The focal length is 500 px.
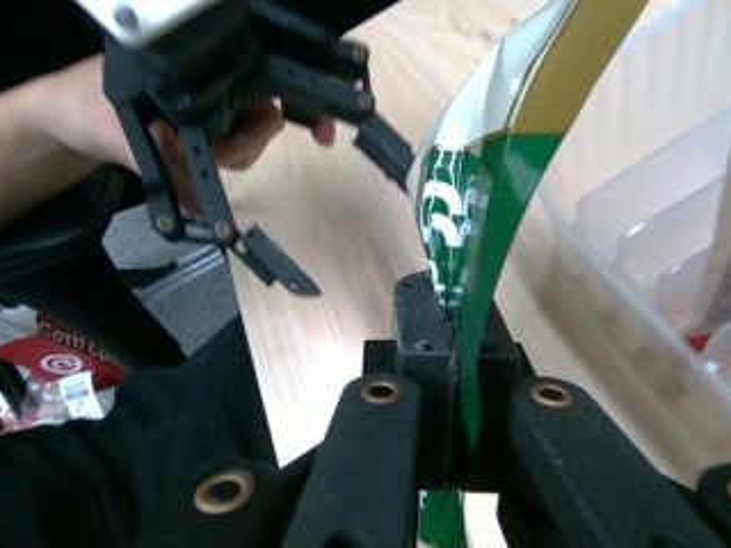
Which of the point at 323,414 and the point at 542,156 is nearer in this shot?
the point at 542,156

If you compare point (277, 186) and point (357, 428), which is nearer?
point (357, 428)

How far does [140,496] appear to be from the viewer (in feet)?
1.111

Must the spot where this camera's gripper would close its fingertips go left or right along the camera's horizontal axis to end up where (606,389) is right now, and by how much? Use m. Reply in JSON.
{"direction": "right", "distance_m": 0.101}

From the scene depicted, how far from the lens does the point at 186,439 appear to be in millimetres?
353

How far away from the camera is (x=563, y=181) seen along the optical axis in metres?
0.252

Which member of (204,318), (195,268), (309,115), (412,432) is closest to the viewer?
(412,432)

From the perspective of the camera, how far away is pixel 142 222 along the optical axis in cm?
163.5

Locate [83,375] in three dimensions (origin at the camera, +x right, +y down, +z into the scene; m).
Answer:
(-0.673, 0.243, 1.214)

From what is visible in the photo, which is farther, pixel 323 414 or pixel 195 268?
pixel 195 268

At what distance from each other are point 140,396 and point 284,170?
22.1cm

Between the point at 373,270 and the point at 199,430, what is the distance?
166 mm

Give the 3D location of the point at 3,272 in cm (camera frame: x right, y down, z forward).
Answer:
(-27.5, -0.1, 38.8)

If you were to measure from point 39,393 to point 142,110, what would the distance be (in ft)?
4.263

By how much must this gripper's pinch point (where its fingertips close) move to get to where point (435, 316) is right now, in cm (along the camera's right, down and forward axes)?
(-0.2, 0.1, -2.4)

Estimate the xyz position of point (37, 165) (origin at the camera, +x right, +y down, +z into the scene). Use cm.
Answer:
(-20.0, -6.7, 31.1)

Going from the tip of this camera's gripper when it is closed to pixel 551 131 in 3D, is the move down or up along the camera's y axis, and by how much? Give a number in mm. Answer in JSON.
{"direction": "up", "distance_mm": 25}

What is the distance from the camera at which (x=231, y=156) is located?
0.263m

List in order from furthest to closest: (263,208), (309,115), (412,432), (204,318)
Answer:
(204,318) → (263,208) → (309,115) → (412,432)

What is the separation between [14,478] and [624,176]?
40.3 centimetres

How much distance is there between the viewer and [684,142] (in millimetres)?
217

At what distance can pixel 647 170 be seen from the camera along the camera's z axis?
21.8 centimetres

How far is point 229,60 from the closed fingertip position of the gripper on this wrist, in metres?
0.152

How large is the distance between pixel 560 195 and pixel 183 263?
1326 mm

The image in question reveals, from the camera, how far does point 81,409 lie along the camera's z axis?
3.853 ft

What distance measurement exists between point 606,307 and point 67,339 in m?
1.205

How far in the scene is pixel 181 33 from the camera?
193 millimetres
